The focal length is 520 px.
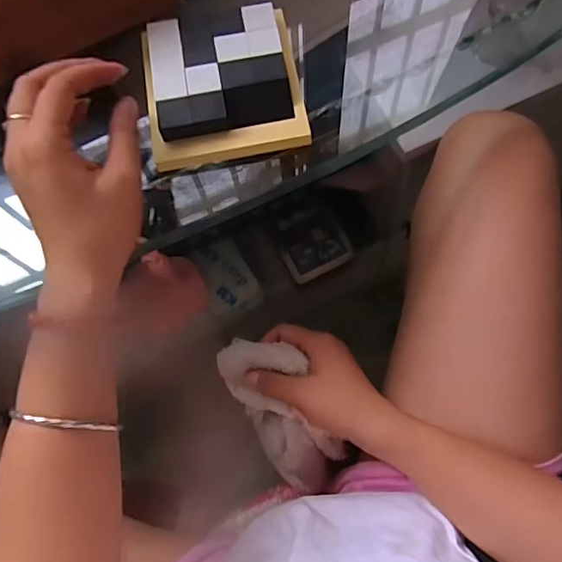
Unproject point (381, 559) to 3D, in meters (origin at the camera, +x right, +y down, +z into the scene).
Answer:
(0.068, 0.189, 0.357)

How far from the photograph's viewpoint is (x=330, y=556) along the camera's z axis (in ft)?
1.19

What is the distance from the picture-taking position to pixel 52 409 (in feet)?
0.95

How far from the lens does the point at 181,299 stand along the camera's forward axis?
0.69 m

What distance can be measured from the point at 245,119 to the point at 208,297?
1.253 feet

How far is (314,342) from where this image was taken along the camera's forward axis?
0.42 meters

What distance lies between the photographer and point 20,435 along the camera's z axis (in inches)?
11.72

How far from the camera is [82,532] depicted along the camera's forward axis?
30.7 centimetres

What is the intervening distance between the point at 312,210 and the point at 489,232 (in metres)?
0.34

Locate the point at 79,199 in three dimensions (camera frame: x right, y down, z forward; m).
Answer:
(-0.111, -0.045, 0.291)

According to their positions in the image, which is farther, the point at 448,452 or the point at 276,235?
the point at 276,235

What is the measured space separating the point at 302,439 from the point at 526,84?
40.7cm

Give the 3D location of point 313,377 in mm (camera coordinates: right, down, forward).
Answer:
(26, 77, 418)

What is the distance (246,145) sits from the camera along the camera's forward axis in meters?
0.36

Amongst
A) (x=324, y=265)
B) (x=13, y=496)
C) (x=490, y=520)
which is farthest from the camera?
(x=324, y=265)

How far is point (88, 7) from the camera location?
14.98 inches

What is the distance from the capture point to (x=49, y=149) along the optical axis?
0.28m

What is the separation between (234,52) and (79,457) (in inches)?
11.10

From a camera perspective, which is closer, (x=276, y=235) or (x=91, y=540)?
(x=91, y=540)

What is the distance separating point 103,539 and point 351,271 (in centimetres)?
68.6

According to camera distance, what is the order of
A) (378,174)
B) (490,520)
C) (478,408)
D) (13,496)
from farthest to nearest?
(378,174)
(478,408)
(490,520)
(13,496)

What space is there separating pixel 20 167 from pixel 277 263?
0.49 metres

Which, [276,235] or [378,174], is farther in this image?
[276,235]
